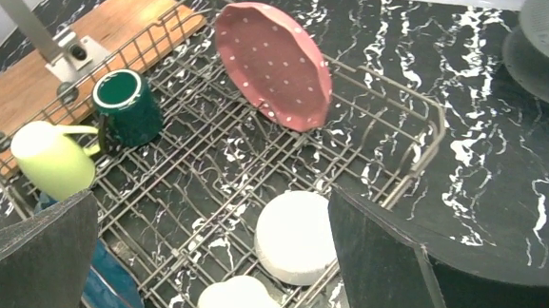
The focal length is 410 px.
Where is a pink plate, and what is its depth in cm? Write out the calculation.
Position in the image: (276, 66)
Edges: (224, 8), (325, 119)
Apparent size = sqrt((325 - 224)^2 + (119 - 8)^2) = 150 px
Real size: about 18.8 cm
Depth = focal length * real size / apparent size = 410 * 18.8 / 150 = 51.4 cm
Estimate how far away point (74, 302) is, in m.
0.125
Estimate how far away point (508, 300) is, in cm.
5.9
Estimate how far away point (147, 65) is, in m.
0.722
